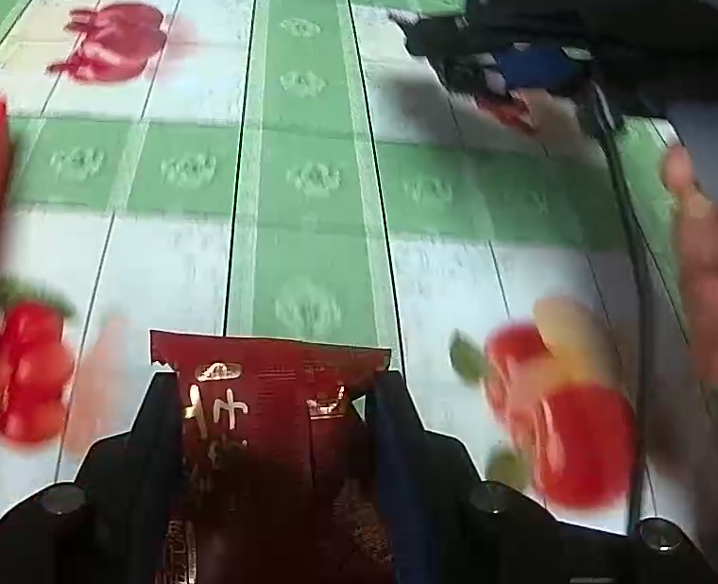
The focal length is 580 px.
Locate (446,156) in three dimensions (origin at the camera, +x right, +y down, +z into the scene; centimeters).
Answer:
(4.2, -6.3, 26.9)

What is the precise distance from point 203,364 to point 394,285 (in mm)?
115

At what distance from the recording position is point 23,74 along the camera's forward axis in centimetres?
24.4

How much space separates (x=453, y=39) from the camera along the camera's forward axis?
0.672ft

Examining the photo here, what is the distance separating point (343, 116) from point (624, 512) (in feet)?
0.69

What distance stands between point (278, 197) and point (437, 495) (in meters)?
0.17

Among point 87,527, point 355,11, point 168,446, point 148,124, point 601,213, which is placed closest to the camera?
point 87,527

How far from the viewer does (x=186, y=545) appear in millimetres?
101

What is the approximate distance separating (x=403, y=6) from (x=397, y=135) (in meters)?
0.15

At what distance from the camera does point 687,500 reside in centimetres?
19.0

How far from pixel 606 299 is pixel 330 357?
0.549 feet

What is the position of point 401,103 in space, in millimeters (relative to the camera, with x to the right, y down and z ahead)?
(23, -95, 286)

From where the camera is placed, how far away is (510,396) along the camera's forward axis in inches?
7.90

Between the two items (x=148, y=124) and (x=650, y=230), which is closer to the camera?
(x=148, y=124)

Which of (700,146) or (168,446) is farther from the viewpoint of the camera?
(700,146)

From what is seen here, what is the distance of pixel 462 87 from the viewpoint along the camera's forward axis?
23.0cm

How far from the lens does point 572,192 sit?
27.6cm

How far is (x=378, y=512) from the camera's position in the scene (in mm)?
111

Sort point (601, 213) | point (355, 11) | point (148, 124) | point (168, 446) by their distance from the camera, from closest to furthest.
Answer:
point (168, 446)
point (148, 124)
point (601, 213)
point (355, 11)

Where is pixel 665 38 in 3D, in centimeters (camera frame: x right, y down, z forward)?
(8.8, -6.7, 13.5)

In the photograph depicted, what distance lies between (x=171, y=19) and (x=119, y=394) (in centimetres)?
23.0

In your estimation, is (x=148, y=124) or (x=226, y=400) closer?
(x=226, y=400)

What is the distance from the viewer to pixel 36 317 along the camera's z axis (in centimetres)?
17.5
